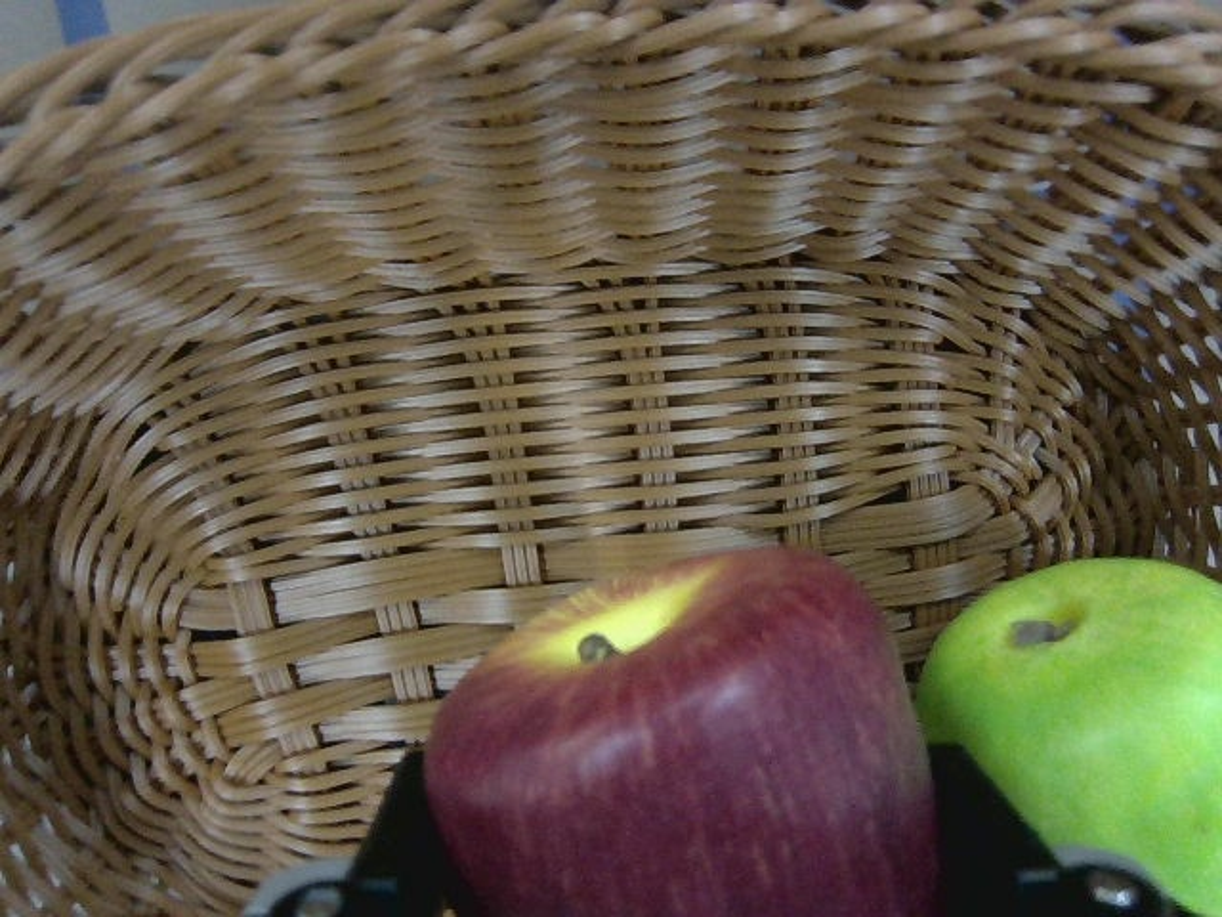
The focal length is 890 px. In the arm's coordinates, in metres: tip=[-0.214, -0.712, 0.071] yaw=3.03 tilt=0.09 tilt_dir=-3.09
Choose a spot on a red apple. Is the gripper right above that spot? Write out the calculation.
Red apple: pixel (671, 784)
Going straight down, the gripper lands at: (680, 778)
Gap right in the image ≈ -0.007 m
Gap up in the image ≈ 0.019 m
Image right, in the arm's axes = (cos(yaw), sin(yaw)) = (cos(3.03), sin(3.03)) = (-0.994, 0.111)
Image up, in the arm's axes = (-sin(yaw), cos(yaw)) = (-0.111, -0.994)
Move = gap right × image right + gap up × image up = -0.007 × (-0.994, 0.111) + 0.019 × (-0.111, -0.994) = (0.005, -0.020) m
Target = tip + move = (-0.214, -0.712) + (0.005, -0.020) = (-0.209, -0.732) m
Length of the move = √(0.005² + (-0.020)²) = 0.021 m
Lined up (within 0.02 m)? 0.021 ≥ 0.02, so no
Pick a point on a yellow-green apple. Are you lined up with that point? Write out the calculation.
Yellow-green apple: pixel (1089, 709)
Going straight down, the gripper lands at: (680, 778)
Gap right in the image ≈ 0.076 m
Gap up in the image ≈ 0.008 m
Image right, in the arm's axes = (cos(yaw), sin(yaw)) = (cos(3.03), sin(3.03)) = (-0.994, 0.111)
Image up, in the arm's axes = (-sin(yaw), cos(yaw)) = (-0.111, -0.994)
Move = gap right × image right + gap up × image up = 0.076 × (-0.994, 0.111) + 0.008 × (-0.111, -0.994) = (-0.076, 0.000) m
Target = tip + move = (-0.214, -0.712) + (-0.076, 0.000) = (-0.290, -0.712) m
Length of the move = √((-0.076)² + 0.000²) = 0.076 m
Lined up (within 0.02 m)? 0.076 ≥ 0.02, so no
